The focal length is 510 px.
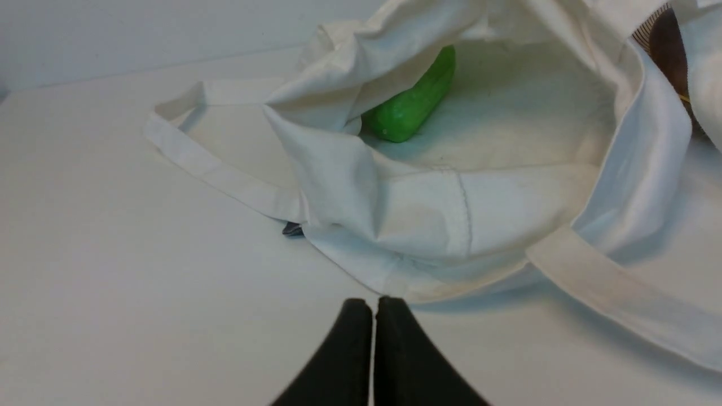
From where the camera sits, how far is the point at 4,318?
29.1 cm

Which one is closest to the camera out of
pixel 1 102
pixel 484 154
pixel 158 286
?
pixel 158 286

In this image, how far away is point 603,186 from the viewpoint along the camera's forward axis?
9.93 inches

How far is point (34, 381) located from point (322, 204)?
0.172m

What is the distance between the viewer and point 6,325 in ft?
0.943

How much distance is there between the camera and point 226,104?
0.448 meters

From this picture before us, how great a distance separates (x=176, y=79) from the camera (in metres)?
0.497

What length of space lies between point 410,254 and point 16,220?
28.0cm

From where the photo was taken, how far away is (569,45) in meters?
0.286

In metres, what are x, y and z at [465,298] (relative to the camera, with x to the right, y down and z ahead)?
(0.056, 0.049, 0.281)

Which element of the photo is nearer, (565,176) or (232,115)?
(565,176)

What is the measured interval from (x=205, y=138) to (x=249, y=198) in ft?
0.289

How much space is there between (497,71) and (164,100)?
0.295 m

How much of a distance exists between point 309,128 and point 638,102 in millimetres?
158

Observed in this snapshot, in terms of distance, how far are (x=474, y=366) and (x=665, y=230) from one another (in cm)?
15.4

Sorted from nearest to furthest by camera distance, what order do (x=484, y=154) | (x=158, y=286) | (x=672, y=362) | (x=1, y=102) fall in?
(x=672, y=362) < (x=158, y=286) < (x=484, y=154) < (x=1, y=102)

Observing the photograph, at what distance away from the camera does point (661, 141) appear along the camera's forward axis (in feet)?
0.854

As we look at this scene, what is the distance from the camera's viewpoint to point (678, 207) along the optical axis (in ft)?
1.057

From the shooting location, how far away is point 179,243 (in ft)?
1.074

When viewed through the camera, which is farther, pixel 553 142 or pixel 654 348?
pixel 553 142

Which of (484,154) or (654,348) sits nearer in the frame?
(654,348)

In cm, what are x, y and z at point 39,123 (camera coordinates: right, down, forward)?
(-28.6, -7.6, 45.2)

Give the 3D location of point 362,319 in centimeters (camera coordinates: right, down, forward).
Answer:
(0.0, 2.2, 10.2)
